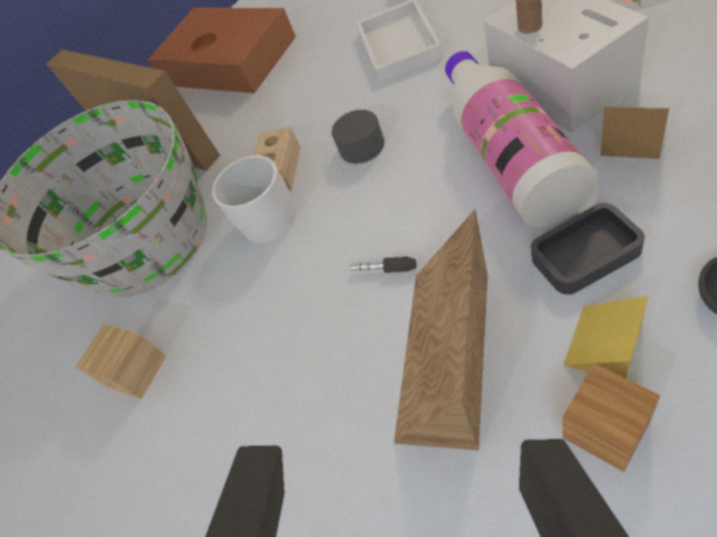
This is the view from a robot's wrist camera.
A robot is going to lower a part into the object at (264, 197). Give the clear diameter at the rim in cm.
5.8
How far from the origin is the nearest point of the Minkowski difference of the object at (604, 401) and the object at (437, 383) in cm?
5.2
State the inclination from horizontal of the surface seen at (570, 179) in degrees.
90
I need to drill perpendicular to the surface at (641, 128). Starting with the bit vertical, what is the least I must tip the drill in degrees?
90
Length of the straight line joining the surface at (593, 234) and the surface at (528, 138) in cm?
8.9
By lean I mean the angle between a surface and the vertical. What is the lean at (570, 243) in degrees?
90
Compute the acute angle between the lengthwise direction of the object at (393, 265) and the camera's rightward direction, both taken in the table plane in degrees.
8
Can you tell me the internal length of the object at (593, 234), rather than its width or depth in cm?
6.3
